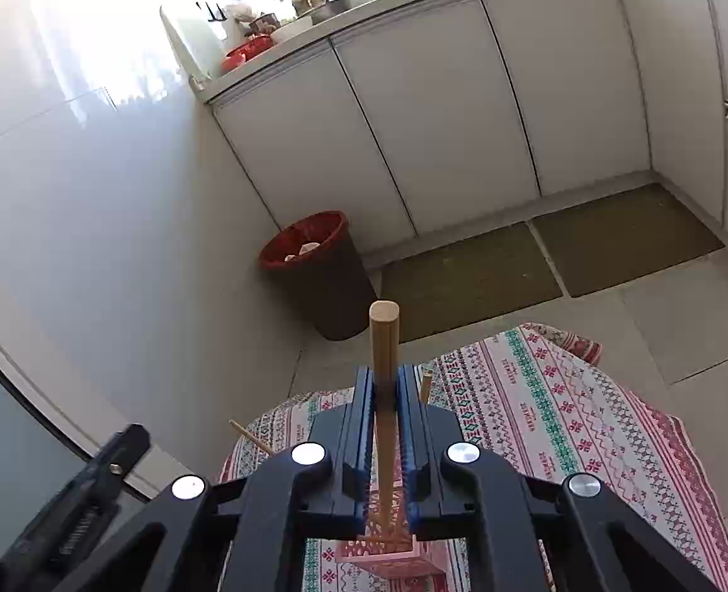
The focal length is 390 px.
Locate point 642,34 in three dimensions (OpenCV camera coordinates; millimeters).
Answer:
(722, -685, 644)

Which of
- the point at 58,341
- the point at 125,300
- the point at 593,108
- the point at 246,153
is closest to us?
the point at 58,341

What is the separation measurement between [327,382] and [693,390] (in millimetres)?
872

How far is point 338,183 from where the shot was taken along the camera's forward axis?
43.74 inches

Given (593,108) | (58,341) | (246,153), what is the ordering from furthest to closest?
(246,153)
(593,108)
(58,341)

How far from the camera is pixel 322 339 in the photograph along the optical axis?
116.2 cm

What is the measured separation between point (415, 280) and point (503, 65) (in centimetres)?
67.9

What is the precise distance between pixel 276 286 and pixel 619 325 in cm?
92.3

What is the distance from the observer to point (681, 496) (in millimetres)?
250

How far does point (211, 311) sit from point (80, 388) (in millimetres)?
464

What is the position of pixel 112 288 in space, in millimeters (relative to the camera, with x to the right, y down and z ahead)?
(-452, -9, 591)

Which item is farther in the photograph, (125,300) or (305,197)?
(305,197)

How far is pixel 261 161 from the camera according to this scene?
1082mm

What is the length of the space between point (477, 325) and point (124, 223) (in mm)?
830

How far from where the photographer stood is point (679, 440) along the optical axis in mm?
304

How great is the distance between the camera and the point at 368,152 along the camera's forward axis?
1.04m

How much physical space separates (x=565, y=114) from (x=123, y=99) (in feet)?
3.71

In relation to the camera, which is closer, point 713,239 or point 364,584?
point 364,584

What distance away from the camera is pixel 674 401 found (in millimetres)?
537

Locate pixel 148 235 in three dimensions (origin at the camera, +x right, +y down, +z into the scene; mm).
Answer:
(-445, -121, 706)

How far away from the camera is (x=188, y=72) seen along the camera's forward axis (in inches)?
35.48

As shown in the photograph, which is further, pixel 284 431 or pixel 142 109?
pixel 142 109

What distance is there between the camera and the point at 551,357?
1.503 ft
